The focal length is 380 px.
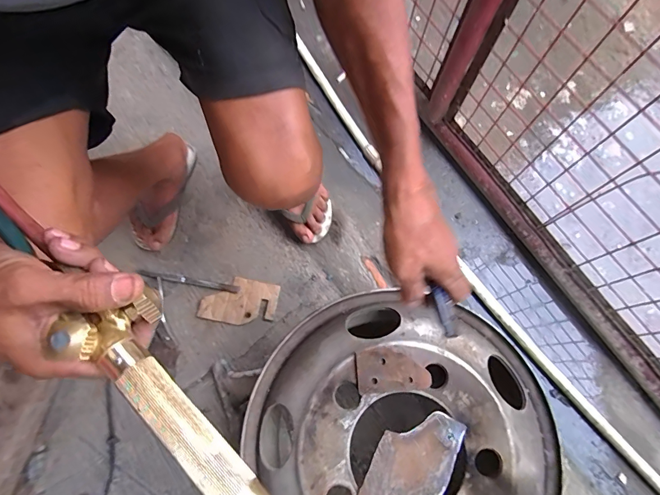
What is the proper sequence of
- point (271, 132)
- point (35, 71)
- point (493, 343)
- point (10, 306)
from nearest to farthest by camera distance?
point (10, 306) < point (271, 132) < point (35, 71) < point (493, 343)

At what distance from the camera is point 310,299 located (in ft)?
2.507

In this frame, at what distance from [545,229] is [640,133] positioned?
0.271 metres

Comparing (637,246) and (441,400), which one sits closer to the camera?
(441,400)

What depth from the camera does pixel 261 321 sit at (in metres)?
0.750

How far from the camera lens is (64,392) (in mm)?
608

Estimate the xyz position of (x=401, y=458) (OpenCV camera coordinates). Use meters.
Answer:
(0.092, 0.270, 0.485)

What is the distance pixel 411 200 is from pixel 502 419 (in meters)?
0.356

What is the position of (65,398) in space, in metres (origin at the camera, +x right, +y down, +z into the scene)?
(-0.431, 0.246, 0.617)

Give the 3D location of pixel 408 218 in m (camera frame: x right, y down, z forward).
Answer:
(0.069, -0.025, 0.334)

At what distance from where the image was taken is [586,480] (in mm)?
677

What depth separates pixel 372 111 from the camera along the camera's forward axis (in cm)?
33.6

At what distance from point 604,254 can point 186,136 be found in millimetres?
887

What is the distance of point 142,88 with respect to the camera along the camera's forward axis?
93.0 centimetres

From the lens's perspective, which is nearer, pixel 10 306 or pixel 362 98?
pixel 10 306

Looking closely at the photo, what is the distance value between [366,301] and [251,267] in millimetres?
305

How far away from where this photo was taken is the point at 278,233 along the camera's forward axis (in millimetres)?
806

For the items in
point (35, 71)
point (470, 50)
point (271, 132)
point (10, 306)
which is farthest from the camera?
point (470, 50)

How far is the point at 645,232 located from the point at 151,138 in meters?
0.984

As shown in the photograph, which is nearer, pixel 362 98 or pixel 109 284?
pixel 109 284

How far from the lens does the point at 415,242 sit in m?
0.335

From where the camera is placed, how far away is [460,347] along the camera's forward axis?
1.757 ft

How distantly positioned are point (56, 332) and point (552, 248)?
80.9 centimetres
